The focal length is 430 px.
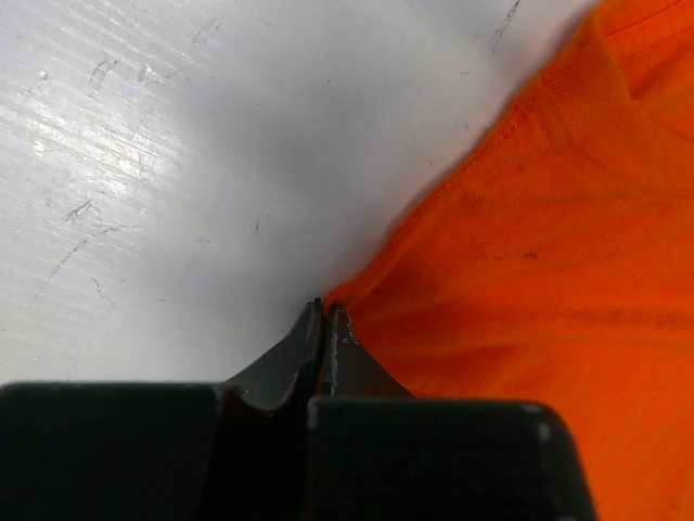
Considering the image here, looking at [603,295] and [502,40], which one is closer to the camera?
[502,40]

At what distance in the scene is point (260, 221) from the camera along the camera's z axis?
0.134m

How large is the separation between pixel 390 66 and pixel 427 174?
1.39 inches

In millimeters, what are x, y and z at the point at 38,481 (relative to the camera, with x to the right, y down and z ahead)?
(-22, 15, 30)

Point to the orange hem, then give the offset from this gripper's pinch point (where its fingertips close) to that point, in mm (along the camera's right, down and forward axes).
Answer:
(521, 250), offset (70, -22, 5)

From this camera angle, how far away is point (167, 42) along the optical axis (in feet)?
0.349

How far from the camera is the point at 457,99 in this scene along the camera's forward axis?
5.08 inches

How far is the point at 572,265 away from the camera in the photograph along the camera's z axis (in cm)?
16.2

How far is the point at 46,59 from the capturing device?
4.04 inches

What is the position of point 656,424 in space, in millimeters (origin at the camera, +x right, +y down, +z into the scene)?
(165, 85, 222)

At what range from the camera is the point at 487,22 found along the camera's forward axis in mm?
120

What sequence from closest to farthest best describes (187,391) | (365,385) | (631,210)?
(187,391)
(365,385)
(631,210)

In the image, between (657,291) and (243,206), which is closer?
(243,206)

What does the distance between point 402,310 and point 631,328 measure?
10.6 centimetres

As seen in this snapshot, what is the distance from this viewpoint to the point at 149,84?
11.0 centimetres

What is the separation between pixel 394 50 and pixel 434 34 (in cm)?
1.2

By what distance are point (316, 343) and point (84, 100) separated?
8.6 cm

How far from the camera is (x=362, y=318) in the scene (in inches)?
6.13
